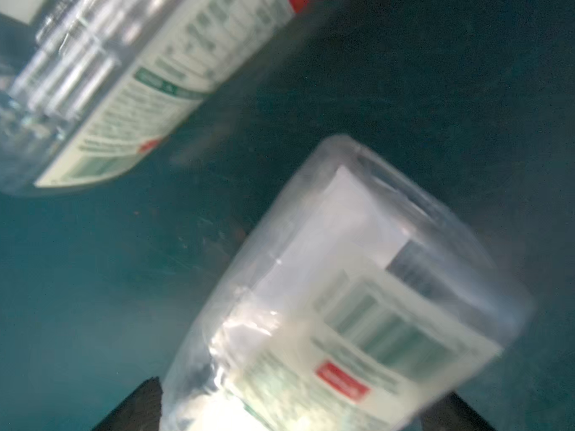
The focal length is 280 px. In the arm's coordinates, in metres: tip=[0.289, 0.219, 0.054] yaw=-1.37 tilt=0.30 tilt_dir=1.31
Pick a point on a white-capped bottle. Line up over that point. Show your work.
White-capped bottle: at (338, 326)
Going straight down, the gripper lands at: (282, 393)
Offset right in the image ≈ 0.017 m
Offset up in the image ≈ 0.040 m
Image right, in the arm's axes = (cos(yaw), sin(yaw)) = (cos(-1.37), sin(-1.37)) = (0.199, -0.980)
Image up, in the arm's axes = (-sin(yaw), cos(yaw)) = (0.980, 0.199)
Move = offset right × image right + offset up × image up = 0.017 × (0.199, -0.980) + 0.040 × (0.980, 0.199) = (0.043, -0.009) m
Goal = tip + move = (0.289, 0.219) + (0.043, -0.009) = (0.332, 0.210) m
Distance to move = √(0.043² + (-0.009)²) = 0.044 m
Lined up before the move (within 0.02 m)? 0.044 ≥ 0.02, so no
